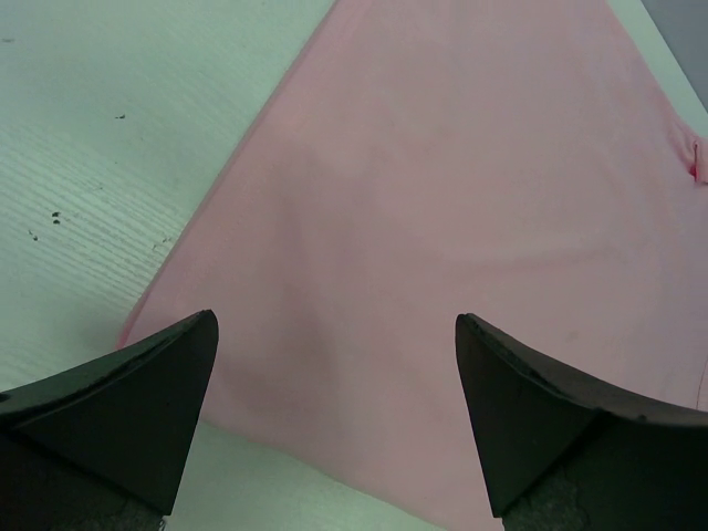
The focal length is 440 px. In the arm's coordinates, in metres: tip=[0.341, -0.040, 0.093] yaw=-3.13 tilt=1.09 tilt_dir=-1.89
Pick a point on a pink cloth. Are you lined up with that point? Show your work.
Pink cloth: pixel (485, 157)
Spot straight below the gripper: (261, 319)
Offset right in the image ≈ 0.154 m
Offset up in the image ≈ 0.111 m
Image right, in the arm's axes = (cos(yaw), sin(yaw)) = (cos(-3.13), sin(-3.13)) = (-1.000, -0.012)
Image up, in the arm's axes = (-sin(yaw), cos(yaw)) = (0.012, -1.000)
Move = offset right × image right + offset up × image up = 0.154 × (-1.000, -0.012) + 0.111 × (0.012, -1.000) = (-0.153, -0.113) m
Target = tip + move = (0.341, -0.040) + (-0.153, -0.113) = (0.188, -0.153) m
Distance to move = √((-0.153)² + (-0.113)²) = 0.190 m
Lined up (within 0.02 m)? 0.190 ≥ 0.02, so no
